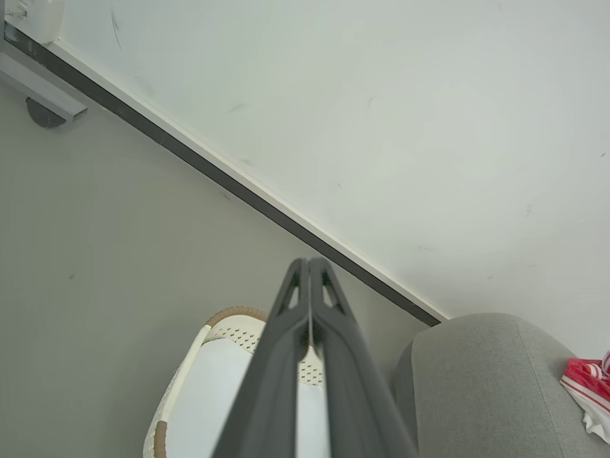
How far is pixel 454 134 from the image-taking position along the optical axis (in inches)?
24.35

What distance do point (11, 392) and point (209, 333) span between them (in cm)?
25.1

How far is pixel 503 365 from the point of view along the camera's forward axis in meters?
0.517

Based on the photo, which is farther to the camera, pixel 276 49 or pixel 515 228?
pixel 515 228

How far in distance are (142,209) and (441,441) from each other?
700mm

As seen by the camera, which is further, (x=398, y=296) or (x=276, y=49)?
(x=398, y=296)

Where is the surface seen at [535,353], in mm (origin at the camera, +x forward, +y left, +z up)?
(522, -405, -218)

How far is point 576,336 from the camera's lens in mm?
914

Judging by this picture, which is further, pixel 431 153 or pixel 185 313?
pixel 431 153

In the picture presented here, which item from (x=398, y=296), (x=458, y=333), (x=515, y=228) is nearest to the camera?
(x=458, y=333)

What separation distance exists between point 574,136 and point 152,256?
827 mm

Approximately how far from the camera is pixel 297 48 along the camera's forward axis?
571 millimetres

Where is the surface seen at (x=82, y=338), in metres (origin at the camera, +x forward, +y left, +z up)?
(0.431, 0.323, -0.159)

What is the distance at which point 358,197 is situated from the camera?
29.31 inches

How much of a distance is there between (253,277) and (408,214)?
39.6 centimetres

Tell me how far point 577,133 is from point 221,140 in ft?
2.358

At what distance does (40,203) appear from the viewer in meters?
0.501

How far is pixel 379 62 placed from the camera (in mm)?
564

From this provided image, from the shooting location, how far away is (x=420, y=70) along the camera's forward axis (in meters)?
0.560

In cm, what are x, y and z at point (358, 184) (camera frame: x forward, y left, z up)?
(72.5, -12.3, 10.2)

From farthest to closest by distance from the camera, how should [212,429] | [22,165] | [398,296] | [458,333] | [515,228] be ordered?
1. [398,296]
2. [515,228]
3. [458,333]
4. [22,165]
5. [212,429]

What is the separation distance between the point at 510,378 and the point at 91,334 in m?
0.669

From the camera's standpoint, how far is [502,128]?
1.950 feet
